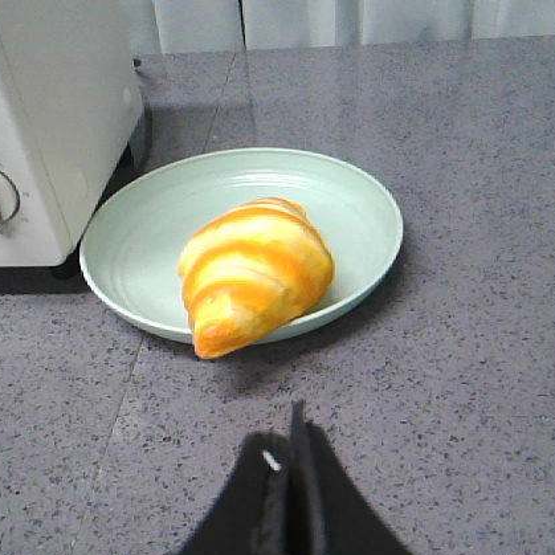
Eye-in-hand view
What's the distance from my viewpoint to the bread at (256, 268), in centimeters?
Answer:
That's 31.4 centimeters.
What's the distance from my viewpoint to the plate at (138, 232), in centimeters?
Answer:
That's 43.4 centimeters.
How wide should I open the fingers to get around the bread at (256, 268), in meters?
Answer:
Something like 0.077 meters.
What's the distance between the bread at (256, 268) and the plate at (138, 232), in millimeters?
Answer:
Just about 148 millimeters.
